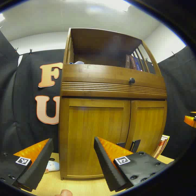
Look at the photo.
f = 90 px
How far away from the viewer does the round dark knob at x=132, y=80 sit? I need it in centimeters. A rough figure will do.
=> 37 centimeters
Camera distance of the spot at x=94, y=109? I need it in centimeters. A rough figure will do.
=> 32 centimeters
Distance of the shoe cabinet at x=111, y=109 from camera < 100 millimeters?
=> no
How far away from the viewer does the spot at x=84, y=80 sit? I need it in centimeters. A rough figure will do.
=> 33 centimeters
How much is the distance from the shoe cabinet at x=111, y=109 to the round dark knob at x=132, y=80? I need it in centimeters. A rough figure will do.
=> 18 centimeters
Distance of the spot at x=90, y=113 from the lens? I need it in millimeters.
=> 309 millimeters
